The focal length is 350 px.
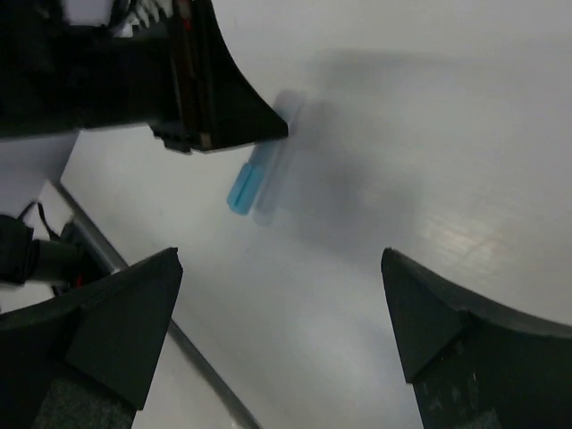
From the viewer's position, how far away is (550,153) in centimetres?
19.4

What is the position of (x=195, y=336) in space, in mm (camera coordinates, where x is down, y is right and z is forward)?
(120, -95, 337)

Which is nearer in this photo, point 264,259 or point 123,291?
point 123,291

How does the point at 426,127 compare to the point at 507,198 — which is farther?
the point at 426,127

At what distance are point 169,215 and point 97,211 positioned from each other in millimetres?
211

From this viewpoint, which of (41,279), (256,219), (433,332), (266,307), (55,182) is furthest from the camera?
(55,182)

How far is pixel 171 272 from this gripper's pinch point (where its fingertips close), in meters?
0.044

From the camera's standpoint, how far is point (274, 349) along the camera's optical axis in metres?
0.276

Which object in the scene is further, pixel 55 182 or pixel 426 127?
pixel 55 182

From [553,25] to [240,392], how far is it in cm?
33.8

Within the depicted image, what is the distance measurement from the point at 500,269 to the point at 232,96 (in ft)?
0.672

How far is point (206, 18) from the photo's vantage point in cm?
21.8

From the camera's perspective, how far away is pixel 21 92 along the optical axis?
173 mm

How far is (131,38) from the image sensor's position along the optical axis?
0.692 feet

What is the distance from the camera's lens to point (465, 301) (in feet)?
0.290

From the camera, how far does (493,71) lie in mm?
224

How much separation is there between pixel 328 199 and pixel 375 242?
0.055 meters

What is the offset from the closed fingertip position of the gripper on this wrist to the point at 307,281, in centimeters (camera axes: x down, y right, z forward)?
(3.5, 1.7, 12.3)

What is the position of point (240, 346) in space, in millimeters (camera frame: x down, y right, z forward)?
(115, -45, 298)

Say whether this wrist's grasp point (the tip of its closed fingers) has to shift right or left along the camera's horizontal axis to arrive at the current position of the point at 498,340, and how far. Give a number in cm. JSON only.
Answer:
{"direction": "right", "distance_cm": 4.4}

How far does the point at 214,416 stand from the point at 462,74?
12.86 inches

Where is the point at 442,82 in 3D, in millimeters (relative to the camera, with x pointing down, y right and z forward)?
(-91, 104, 244)

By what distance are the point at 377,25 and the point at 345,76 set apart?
0.161 feet

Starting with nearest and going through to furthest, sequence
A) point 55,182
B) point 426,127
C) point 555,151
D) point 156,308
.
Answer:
point 156,308, point 555,151, point 426,127, point 55,182

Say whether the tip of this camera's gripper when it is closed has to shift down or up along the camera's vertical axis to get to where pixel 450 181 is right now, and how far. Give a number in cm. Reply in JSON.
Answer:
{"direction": "up", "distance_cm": 3.8}

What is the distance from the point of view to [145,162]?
491 mm

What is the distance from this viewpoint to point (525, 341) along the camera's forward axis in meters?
0.057
